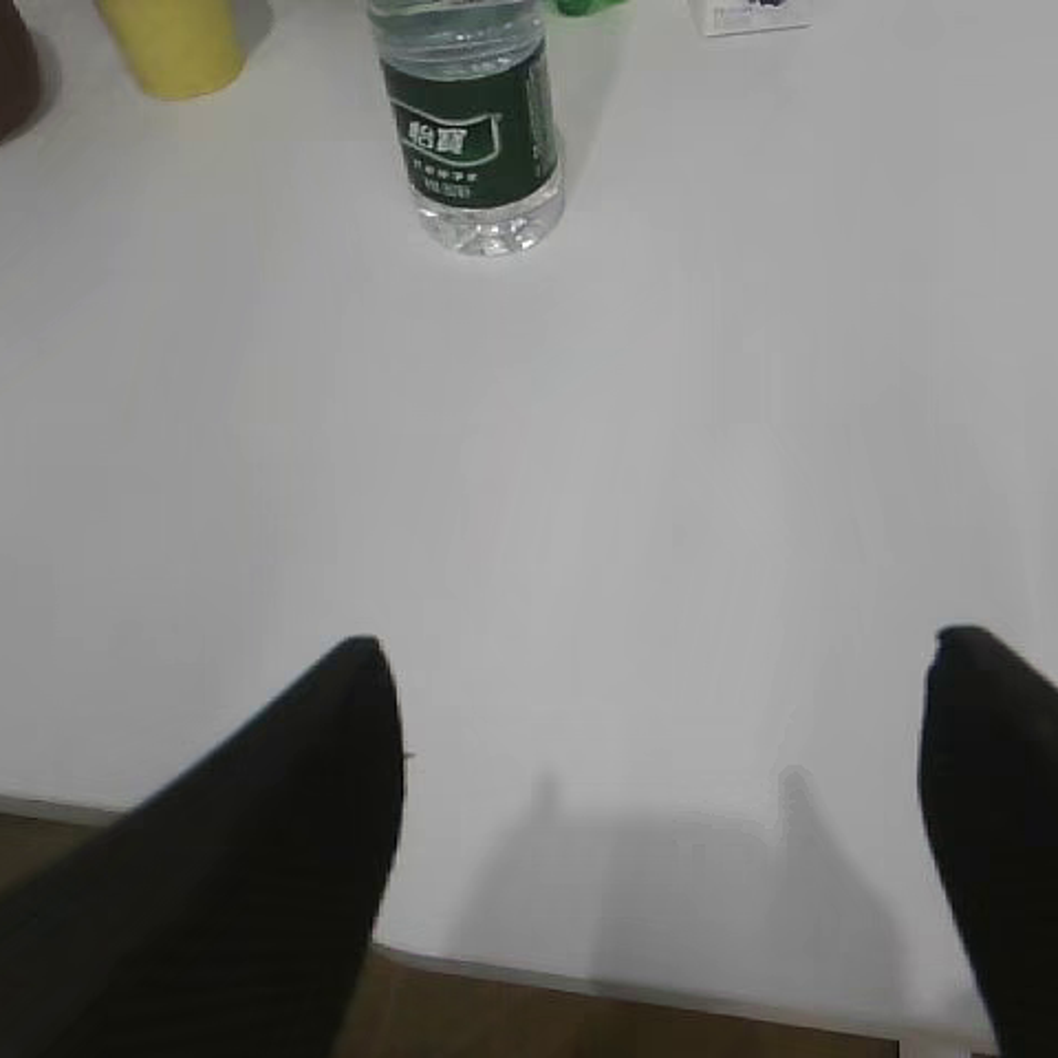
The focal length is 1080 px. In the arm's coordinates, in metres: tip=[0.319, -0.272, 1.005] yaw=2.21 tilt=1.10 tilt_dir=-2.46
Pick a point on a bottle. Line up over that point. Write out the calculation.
Bottle: pixel (463, 60)
Spot straight below the gripper: (712, 1052)
Gap right in the picture ≈ -0.066 m
Gap up in the picture ≈ 0.276 m
Picture right, in the arm's axes = (cos(yaw), sin(yaw)) = (cos(2.21), sin(2.21)) = (-0.597, 0.803)
Picture up, in the arm's axes = (-sin(yaw), cos(yaw)) = (-0.803, -0.597)
Move = gap right × picture right + gap up × picture up = -0.066 × (-0.597, 0.803) + 0.276 × (-0.803, -0.597) = (-0.182, -0.218) m
Goal = tip + move = (0.319, -0.272) + (-0.182, -0.218) = (0.137, -0.490) m
Length of the move = √((-0.182)² + (-0.218)²) = 0.284 m
Lined up already (within 0.02 m)? 0.284 ≥ 0.02, so no
